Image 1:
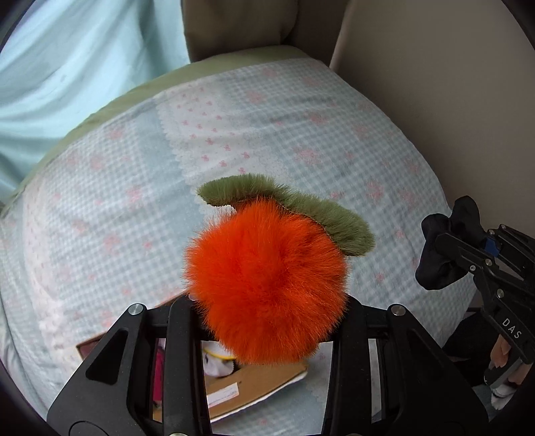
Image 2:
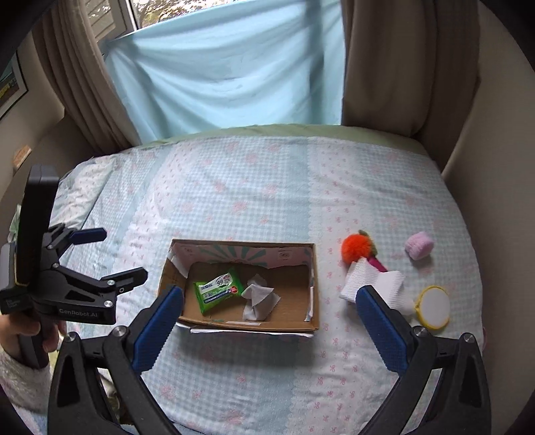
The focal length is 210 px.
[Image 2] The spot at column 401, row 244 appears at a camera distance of 457 millimeters.
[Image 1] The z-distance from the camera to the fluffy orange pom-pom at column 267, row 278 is 62 millimeters.
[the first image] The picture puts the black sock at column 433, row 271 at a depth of 110 millimeters.
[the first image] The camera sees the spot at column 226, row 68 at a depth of 502 millimeters.
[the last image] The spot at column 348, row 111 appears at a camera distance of 732 millimeters.
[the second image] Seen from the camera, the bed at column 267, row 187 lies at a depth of 614 millimeters.
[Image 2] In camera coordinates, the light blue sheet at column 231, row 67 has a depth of 750 millimeters.
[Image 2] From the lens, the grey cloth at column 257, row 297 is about 396 millimeters away.
